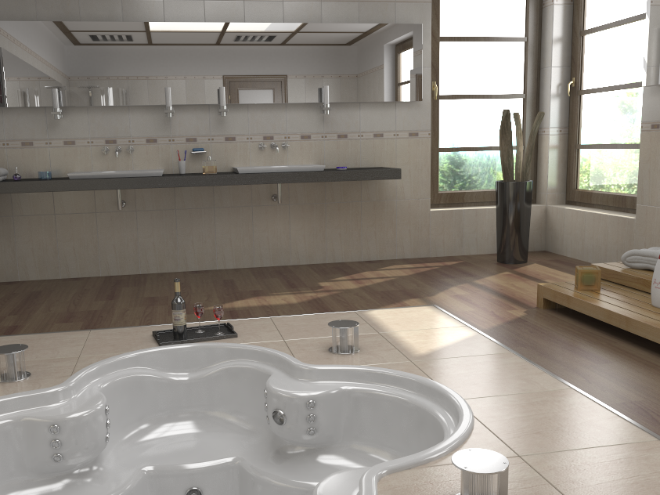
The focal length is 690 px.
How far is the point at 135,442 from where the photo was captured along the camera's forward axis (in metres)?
3.17

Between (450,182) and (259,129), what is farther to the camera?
(450,182)

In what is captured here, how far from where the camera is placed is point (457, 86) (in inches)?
237

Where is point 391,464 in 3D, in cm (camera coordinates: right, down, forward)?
(19, 65, 208)

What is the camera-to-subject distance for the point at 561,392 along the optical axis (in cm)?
272

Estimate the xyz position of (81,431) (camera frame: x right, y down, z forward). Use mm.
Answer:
(-987, 730, 2708)

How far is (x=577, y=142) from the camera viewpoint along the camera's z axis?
19.7 ft

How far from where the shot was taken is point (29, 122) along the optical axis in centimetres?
512

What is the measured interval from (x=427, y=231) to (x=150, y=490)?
11.7ft

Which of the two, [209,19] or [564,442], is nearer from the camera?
[564,442]

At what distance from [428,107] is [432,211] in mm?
864

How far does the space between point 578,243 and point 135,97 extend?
3.68 m

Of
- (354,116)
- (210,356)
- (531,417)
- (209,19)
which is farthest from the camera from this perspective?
(354,116)

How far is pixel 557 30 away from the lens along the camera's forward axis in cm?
596

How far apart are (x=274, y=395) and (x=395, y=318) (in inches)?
46.3

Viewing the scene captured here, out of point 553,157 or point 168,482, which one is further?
point 553,157

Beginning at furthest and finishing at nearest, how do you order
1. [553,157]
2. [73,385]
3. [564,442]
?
[553,157], [73,385], [564,442]

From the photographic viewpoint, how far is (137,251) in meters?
5.42

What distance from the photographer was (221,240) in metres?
5.56

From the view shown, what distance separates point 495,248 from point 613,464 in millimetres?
4101

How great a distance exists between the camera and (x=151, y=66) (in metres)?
5.19

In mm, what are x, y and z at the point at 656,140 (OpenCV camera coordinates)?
(2190, -716, 4765)

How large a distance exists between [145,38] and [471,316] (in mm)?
3147
